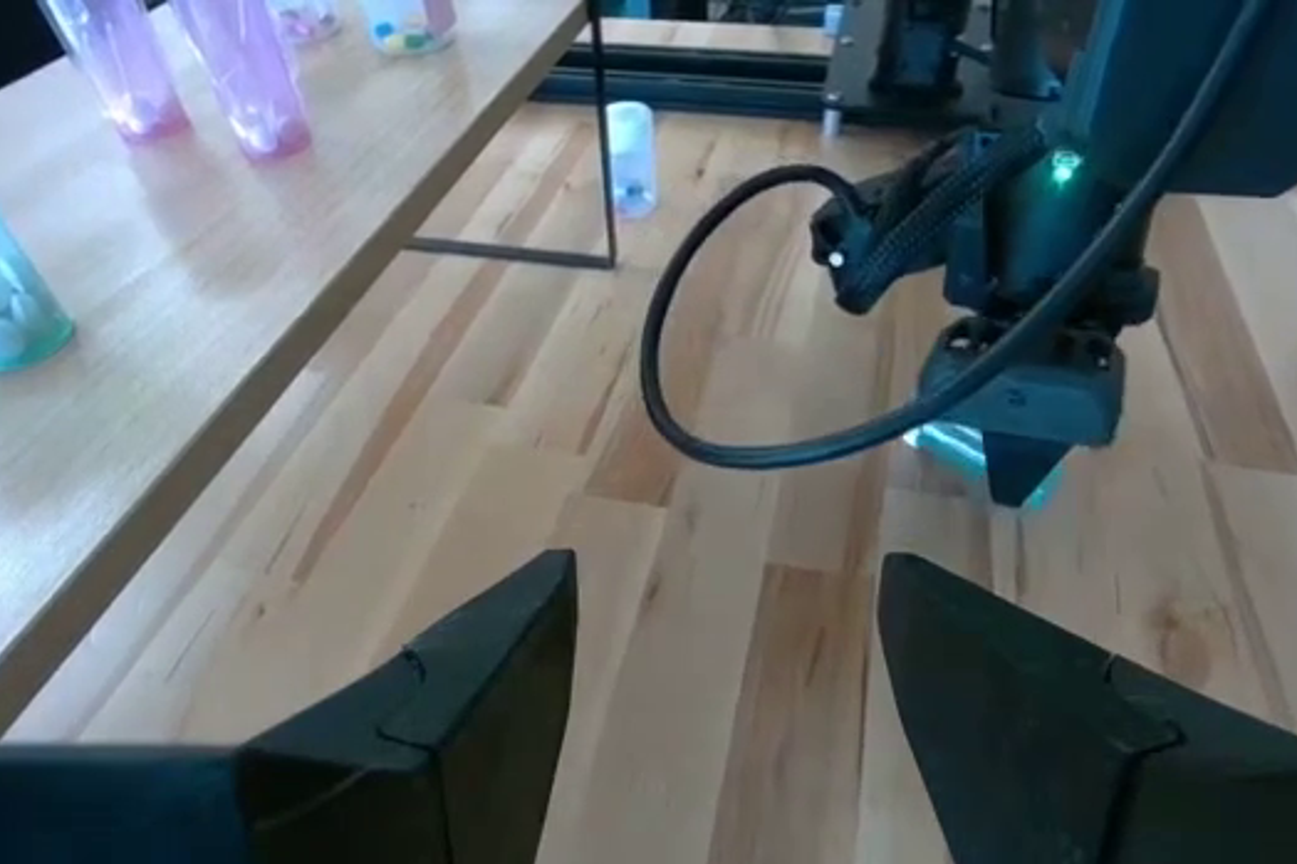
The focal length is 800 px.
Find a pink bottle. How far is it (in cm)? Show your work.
Position in the image: (256, 112)
Opposite edges: (213, 86), (285, 51)
Size in pixels = √((285 - 213)² + (86 - 51)²) = 80 px
Real size ≈ 2.4 cm
Distance from the camera = focal length · real size / size in pixels = 800 · 2.4 / 80 = 24.0 cm
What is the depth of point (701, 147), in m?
0.56
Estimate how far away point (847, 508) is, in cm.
33.6
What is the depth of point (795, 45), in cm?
64.0
